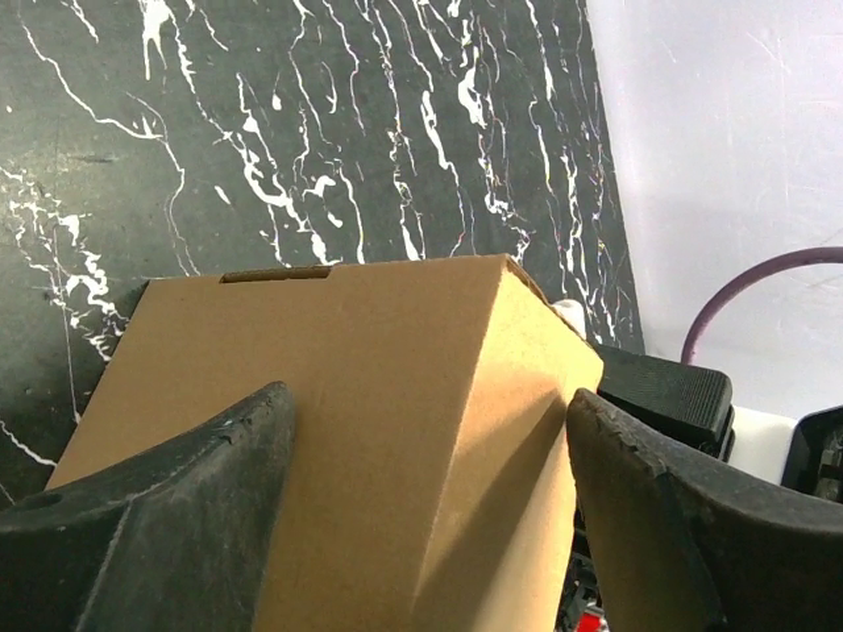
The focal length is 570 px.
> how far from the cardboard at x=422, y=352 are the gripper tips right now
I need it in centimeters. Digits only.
2.0
